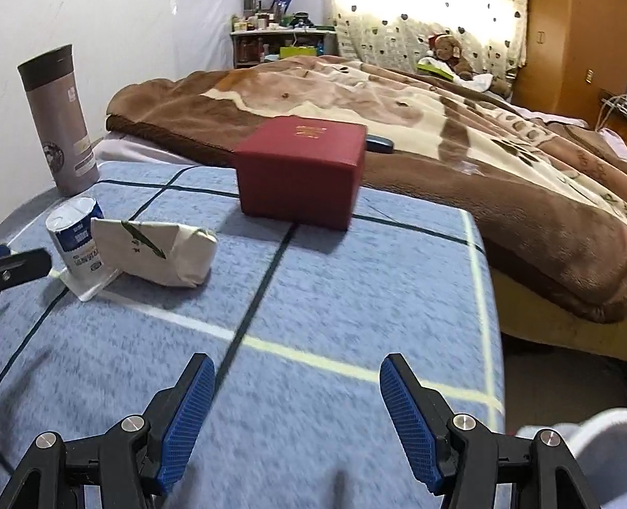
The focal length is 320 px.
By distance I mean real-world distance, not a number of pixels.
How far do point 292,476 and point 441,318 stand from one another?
0.14 m

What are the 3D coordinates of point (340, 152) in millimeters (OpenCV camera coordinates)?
(22, -82, 247)

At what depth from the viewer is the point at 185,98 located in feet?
2.13

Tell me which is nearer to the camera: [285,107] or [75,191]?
[75,191]

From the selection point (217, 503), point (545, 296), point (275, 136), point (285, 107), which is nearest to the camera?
point (217, 503)

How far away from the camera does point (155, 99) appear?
629 mm

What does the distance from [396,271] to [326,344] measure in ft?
0.28

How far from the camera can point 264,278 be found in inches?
8.84

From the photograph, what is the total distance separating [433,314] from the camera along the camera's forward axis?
203mm

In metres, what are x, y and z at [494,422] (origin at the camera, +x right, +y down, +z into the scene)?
(0.106, 0.093, 0.143)

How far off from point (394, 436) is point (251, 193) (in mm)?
217

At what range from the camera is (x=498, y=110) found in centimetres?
107.2

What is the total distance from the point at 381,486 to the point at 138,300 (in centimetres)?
19.7

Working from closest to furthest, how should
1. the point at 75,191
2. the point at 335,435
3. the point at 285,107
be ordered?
the point at 335,435
the point at 75,191
the point at 285,107

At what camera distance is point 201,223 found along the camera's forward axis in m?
0.28

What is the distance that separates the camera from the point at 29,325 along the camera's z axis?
173 millimetres

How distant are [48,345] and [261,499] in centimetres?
18.3

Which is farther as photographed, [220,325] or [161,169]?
[161,169]

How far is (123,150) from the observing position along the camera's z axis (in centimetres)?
49.8

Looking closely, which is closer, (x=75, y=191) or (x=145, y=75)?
(x=75, y=191)

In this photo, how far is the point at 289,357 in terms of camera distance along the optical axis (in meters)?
0.18

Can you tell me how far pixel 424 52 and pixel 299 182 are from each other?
238.4 centimetres

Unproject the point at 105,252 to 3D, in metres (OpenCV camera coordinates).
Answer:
(-0.157, -0.004, 0.204)
